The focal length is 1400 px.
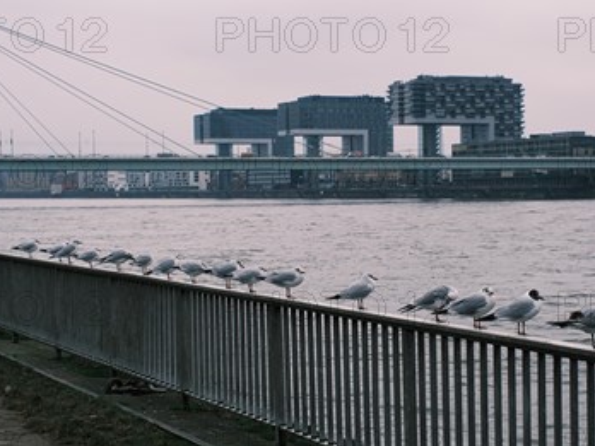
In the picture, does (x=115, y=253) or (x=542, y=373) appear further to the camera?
(x=115, y=253)

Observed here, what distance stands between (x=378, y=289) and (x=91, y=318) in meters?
23.4

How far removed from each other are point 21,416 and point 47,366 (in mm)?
2464

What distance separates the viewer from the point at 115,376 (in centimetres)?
1167

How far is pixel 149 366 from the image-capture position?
10496 mm

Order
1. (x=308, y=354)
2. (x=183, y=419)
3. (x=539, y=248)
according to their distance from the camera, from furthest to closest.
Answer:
(x=539, y=248) → (x=183, y=419) → (x=308, y=354)

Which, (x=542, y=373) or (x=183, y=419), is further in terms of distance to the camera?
(x=183, y=419)

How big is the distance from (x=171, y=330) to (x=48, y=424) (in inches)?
42.6

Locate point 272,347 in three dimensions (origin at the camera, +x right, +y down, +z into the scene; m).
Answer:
(-0.15, 0.75, 8.39)

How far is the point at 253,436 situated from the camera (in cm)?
887

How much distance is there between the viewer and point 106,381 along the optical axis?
11582 millimetres

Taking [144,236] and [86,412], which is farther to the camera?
[144,236]

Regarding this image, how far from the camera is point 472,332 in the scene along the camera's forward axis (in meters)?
6.34

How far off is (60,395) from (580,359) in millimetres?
5931

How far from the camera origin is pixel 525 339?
6.01 metres

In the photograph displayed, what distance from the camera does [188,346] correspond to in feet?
32.1

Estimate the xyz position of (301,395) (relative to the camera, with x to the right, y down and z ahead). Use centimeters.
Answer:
(3, 100, 808)

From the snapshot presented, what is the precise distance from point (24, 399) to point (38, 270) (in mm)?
2972

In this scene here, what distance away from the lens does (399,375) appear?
7.10m

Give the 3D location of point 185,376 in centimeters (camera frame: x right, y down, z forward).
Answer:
(-78, 108, 987)

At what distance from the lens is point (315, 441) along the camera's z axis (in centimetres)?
796

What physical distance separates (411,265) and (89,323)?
3475 cm

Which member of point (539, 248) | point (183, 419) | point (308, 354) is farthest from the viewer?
point (539, 248)
